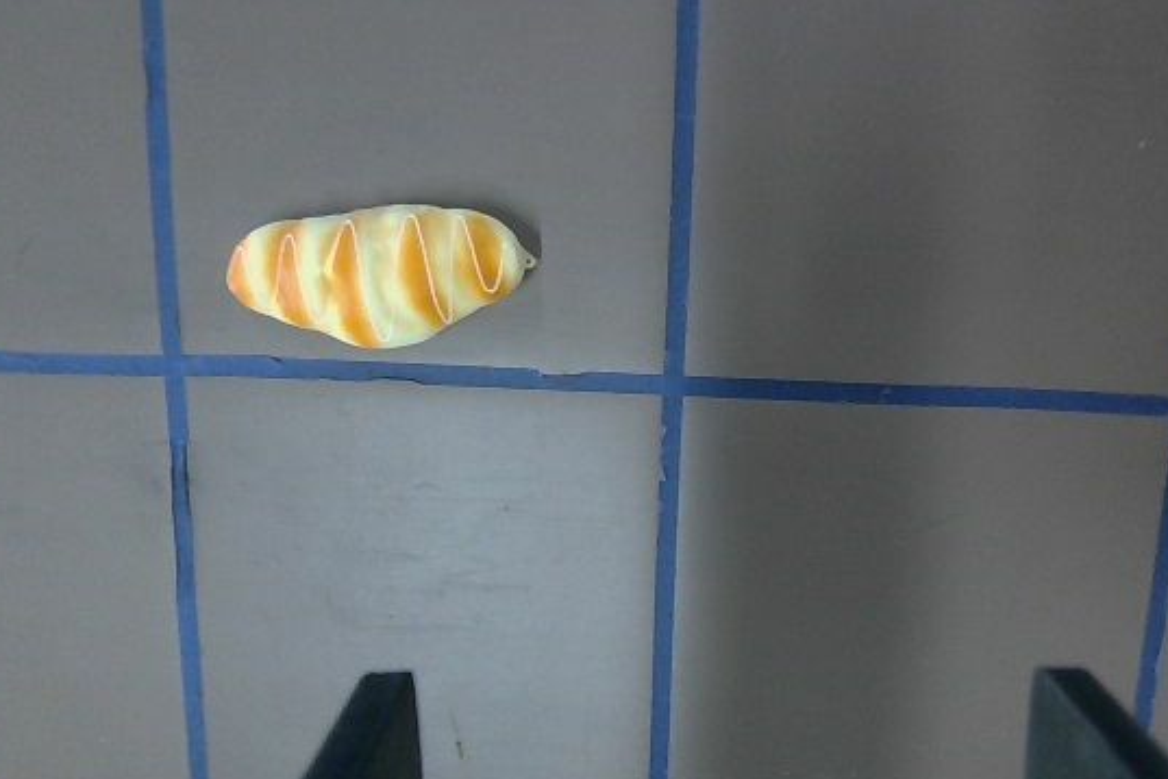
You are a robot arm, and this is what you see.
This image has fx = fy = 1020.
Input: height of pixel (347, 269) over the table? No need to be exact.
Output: Its height is 0.04 m.
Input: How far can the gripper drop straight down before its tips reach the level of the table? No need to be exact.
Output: The tips are 0.33 m up.
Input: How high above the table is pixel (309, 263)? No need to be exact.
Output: Its height is 0.03 m.
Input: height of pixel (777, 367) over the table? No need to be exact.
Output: It's 0.00 m up.
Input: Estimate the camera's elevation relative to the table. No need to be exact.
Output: The camera is at 0.47 m.
